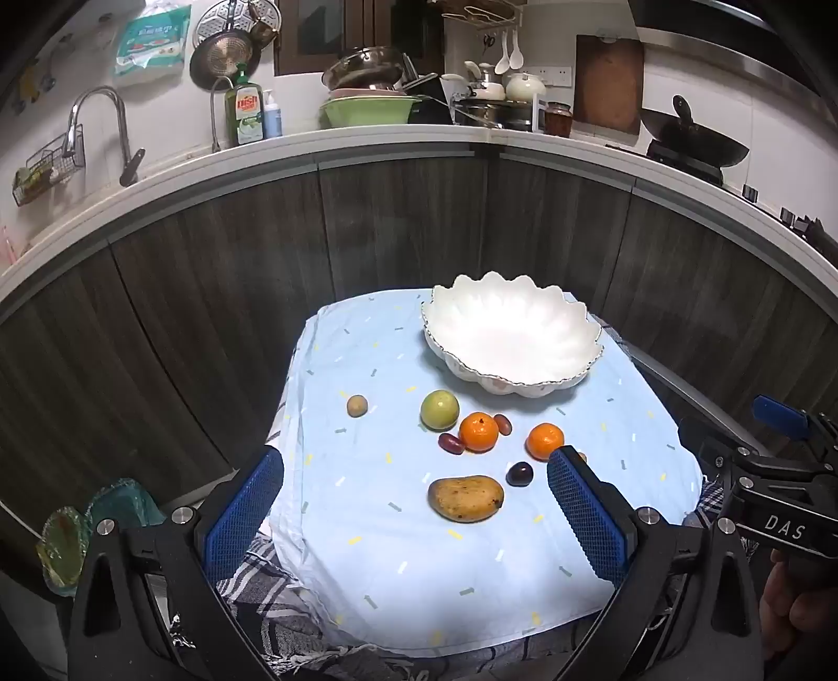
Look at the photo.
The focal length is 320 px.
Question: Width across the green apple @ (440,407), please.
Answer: 5 cm

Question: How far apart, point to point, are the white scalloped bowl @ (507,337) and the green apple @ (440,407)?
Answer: approx 22 cm

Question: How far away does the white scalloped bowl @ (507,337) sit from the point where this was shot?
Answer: About 53 cm from the camera.

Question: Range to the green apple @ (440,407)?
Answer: 37 cm.

